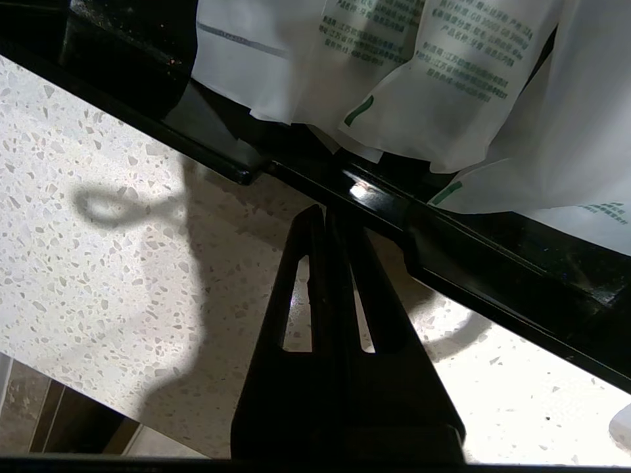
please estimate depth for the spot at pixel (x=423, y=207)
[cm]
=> Close to 12.9 cm.
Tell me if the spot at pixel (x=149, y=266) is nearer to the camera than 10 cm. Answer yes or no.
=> No
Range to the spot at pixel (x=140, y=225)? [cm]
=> Looks like 17.4 cm.
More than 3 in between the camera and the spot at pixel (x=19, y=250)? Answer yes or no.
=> Yes
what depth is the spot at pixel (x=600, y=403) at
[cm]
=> Roughly 18.7 cm.
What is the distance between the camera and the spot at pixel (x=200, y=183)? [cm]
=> Its depth is about 16.3 cm.
